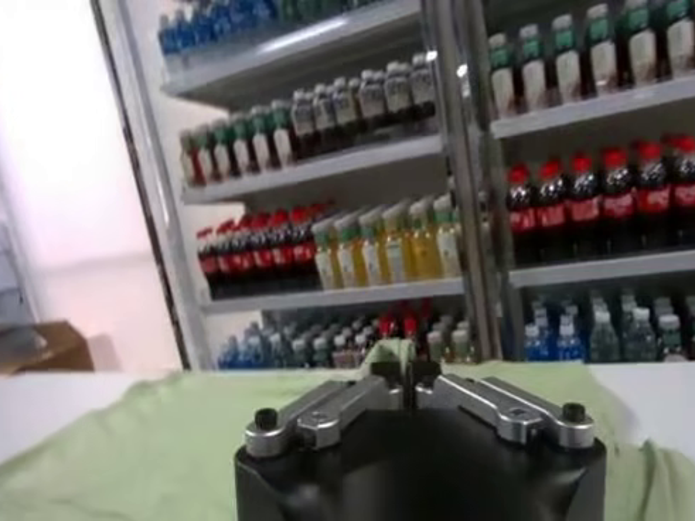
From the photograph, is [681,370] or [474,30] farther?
[474,30]

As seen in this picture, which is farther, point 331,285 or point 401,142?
point 331,285

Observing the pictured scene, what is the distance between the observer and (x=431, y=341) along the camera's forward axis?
1.22m

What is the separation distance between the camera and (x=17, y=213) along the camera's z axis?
283.7cm

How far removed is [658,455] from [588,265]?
829 millimetres

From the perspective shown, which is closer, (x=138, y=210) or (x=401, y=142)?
(x=401, y=142)

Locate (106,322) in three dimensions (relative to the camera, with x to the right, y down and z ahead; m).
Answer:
(-1.317, 0.340, 2.711)

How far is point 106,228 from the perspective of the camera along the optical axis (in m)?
2.54

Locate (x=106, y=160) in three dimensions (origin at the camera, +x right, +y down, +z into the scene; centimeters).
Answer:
(-117.6, -49.0, 243.0)

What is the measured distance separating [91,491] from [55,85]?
8.651 feet

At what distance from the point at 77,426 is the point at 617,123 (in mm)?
1315

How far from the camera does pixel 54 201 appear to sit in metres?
2.67

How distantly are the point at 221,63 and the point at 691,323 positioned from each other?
1.43m

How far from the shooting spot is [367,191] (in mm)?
1536

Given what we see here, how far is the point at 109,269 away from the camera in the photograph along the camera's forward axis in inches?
102.34

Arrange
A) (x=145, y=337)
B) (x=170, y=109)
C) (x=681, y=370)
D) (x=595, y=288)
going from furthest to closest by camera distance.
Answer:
(x=145, y=337) > (x=170, y=109) > (x=595, y=288) > (x=681, y=370)

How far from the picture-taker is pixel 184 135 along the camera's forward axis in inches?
59.58

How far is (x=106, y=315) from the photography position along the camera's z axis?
2695 millimetres

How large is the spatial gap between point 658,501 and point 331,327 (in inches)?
50.65

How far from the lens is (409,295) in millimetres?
1215

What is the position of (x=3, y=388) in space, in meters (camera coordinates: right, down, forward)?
(-0.519, 0.195, 0.759)

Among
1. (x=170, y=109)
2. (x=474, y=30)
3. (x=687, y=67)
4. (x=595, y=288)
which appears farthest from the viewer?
(x=170, y=109)

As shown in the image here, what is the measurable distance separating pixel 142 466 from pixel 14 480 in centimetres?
12.8
